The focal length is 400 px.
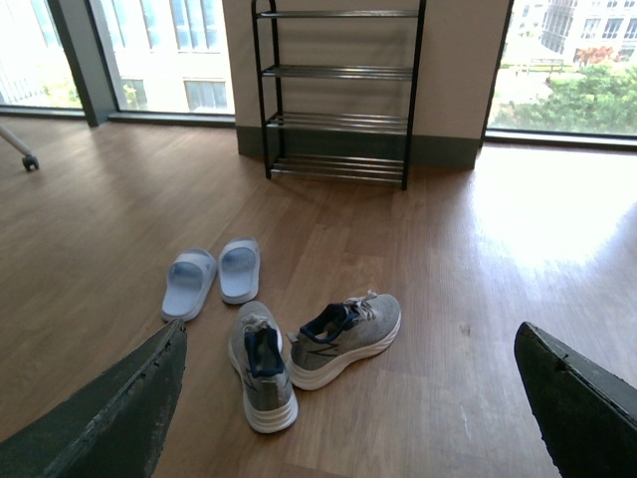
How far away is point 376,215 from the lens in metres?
1.164

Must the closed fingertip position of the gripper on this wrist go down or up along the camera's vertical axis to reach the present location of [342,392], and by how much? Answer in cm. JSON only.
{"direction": "down", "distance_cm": 22.9}

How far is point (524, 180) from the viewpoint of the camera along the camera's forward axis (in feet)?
4.436

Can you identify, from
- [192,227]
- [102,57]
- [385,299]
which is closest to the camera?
[385,299]

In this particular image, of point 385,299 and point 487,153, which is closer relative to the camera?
point 385,299

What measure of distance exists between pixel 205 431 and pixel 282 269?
1.367 ft

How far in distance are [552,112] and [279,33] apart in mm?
1143

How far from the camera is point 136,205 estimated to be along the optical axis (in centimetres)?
121.0

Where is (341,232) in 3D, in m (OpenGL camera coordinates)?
(0.063, 0.030, -1.085)

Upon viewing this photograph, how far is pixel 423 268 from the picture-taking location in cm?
95.0

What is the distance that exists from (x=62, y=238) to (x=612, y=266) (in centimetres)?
140.1

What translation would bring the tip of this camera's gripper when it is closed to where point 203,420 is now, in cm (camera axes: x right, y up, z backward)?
(-19.2, -26.0, -52.9)

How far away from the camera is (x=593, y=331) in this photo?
2.522ft

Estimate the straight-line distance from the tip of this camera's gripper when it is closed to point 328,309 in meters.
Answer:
0.595

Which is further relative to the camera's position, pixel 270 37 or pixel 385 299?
pixel 270 37

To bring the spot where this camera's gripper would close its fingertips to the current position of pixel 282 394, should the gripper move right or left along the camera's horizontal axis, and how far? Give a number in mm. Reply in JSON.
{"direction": "left", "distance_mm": 63}

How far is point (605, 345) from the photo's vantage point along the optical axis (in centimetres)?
73.6

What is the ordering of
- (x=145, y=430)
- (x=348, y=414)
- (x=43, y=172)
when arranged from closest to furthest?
1. (x=145, y=430)
2. (x=348, y=414)
3. (x=43, y=172)

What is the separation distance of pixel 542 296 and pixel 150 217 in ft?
3.396

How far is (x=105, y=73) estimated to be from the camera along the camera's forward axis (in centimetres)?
186.1

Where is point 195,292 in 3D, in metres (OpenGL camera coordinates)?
(-0.267, -0.106, -0.860)

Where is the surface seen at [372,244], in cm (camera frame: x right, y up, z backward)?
(14.1, -0.2, -103.8)

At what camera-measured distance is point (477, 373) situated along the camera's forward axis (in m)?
0.693

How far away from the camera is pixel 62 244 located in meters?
1.031

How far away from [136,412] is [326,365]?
62.8 centimetres

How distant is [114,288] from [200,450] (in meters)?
0.464
